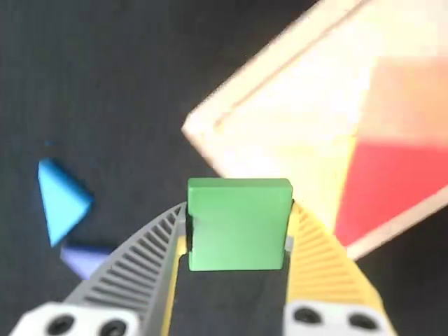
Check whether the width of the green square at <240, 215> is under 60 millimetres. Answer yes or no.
yes
